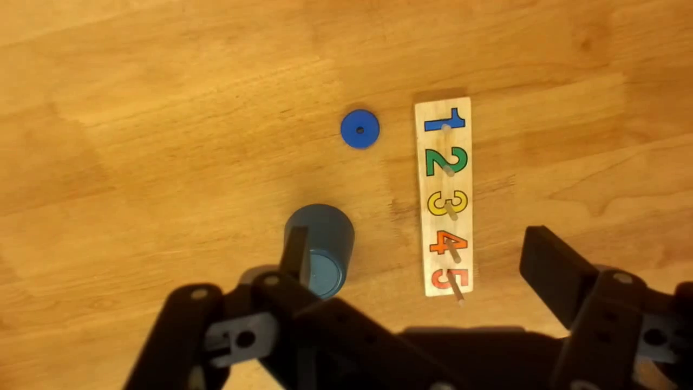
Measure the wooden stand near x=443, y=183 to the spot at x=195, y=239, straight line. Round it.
Somewhere around 27 centimeters.
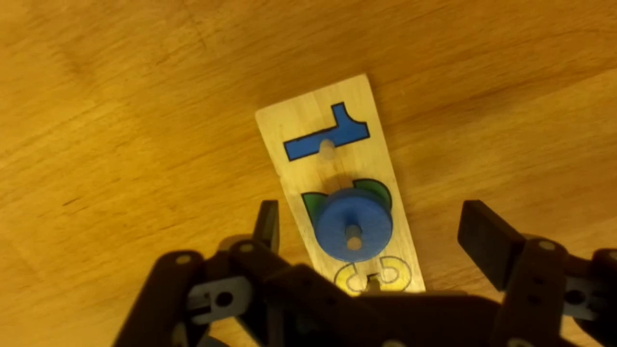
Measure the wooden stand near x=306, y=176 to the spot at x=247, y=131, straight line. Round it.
Somewhere around 4 centimeters.
